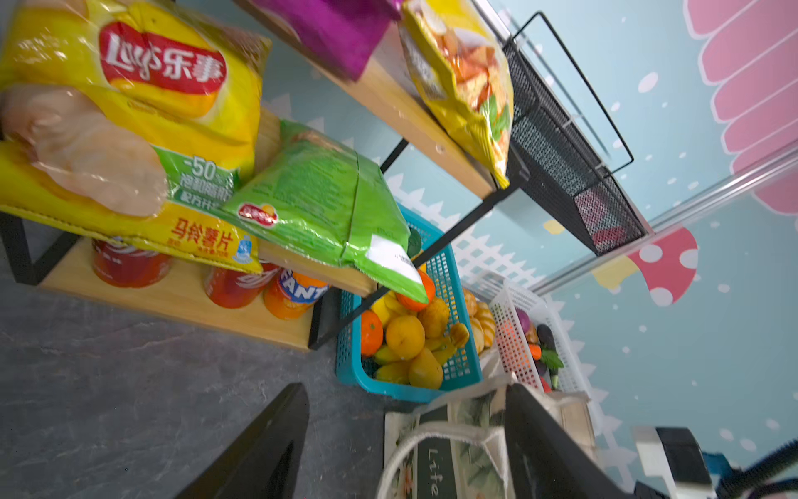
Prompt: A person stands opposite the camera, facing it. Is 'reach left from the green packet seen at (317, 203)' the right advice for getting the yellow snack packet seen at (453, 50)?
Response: yes

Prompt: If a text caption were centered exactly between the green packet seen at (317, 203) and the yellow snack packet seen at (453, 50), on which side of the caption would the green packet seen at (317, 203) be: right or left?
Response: left

